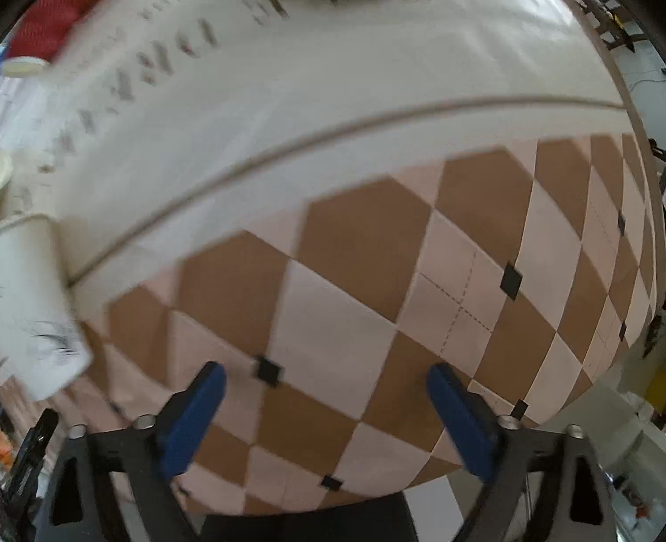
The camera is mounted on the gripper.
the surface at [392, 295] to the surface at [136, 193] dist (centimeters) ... 12
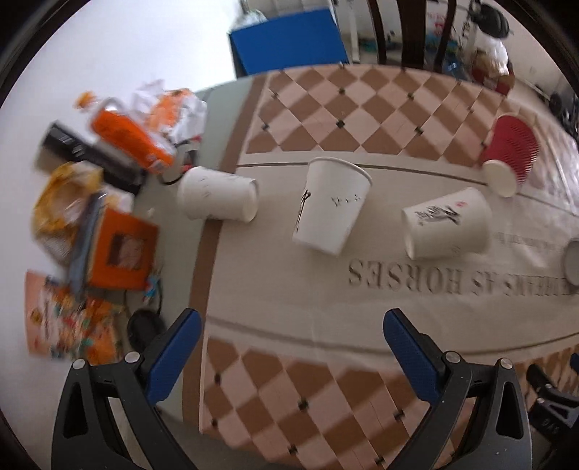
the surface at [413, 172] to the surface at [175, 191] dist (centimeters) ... 39
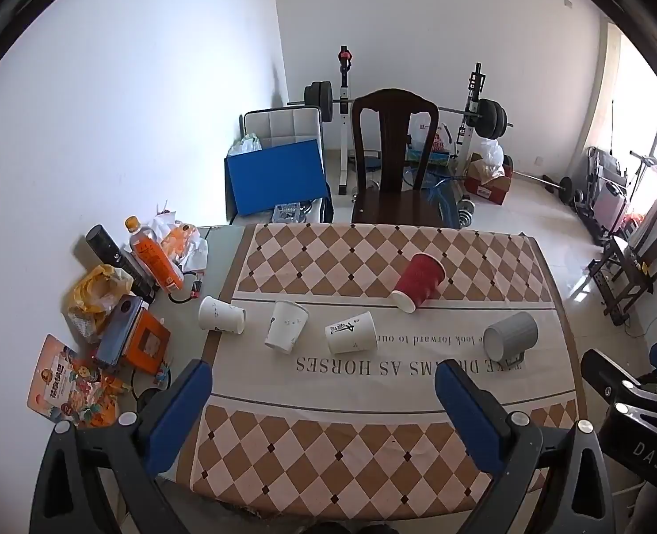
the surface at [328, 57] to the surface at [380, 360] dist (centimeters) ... 227
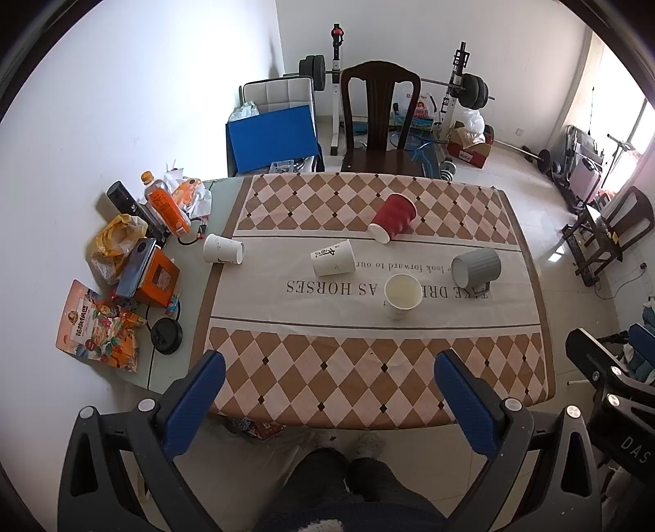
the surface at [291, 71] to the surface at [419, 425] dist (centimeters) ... 267
